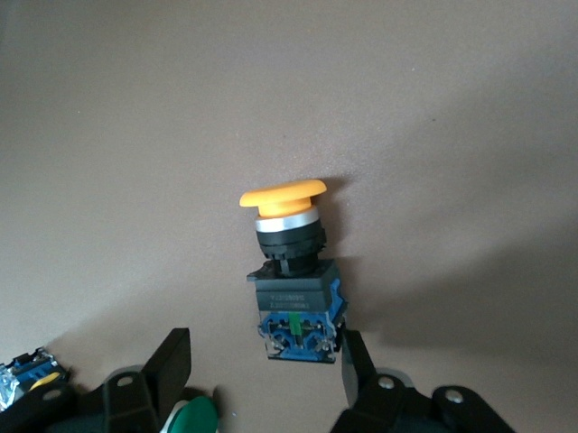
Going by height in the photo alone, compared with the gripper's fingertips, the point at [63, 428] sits lower.
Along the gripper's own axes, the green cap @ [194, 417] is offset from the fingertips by 4.4 cm left, 5.7 cm down and 2.8 cm forward.
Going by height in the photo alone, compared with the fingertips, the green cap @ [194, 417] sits lower.
